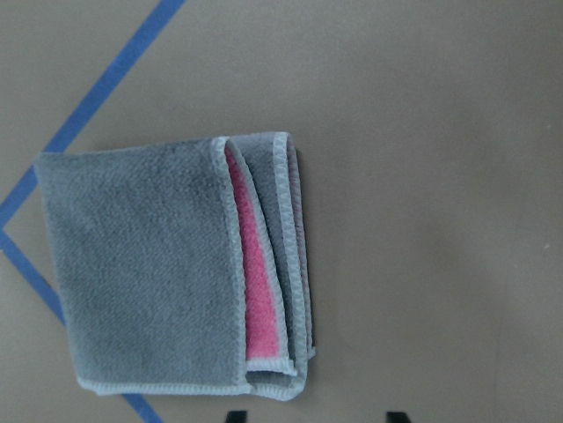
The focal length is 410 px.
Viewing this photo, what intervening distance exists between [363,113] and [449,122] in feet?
0.130

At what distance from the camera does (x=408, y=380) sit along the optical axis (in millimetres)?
207

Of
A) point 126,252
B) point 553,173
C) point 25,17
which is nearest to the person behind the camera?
point 553,173

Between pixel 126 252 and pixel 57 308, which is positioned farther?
pixel 57 308

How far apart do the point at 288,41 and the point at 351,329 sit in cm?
15.0

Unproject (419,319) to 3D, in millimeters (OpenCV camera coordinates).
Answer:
(69, 55, 203)

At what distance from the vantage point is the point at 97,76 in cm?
22.8

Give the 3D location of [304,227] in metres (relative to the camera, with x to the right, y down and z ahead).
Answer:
(0.012, 0.009, 0.211)

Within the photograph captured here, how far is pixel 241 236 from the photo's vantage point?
0.196 meters

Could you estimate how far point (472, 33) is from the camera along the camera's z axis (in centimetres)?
18.4

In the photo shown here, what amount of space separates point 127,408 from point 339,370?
13.3 centimetres

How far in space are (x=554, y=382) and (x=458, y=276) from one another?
67 millimetres

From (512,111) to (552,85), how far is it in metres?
0.019

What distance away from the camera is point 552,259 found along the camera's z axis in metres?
0.187

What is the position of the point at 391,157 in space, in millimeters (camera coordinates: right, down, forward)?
(54, -26, 198)

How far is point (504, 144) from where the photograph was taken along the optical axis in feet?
0.610

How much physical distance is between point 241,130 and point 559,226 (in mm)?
158

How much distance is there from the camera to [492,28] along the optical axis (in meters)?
0.182

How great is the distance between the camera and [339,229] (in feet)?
0.679

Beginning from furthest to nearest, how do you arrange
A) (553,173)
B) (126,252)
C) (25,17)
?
(25,17)
(126,252)
(553,173)

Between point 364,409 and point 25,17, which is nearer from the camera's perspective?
point 364,409

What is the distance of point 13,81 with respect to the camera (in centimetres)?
24.0
